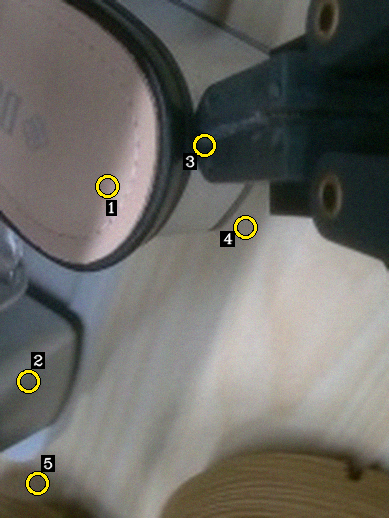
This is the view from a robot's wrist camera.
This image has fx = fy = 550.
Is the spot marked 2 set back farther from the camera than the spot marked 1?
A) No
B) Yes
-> B)
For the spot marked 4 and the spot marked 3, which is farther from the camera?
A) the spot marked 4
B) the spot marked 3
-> A)
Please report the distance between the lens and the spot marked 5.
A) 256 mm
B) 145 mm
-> A)
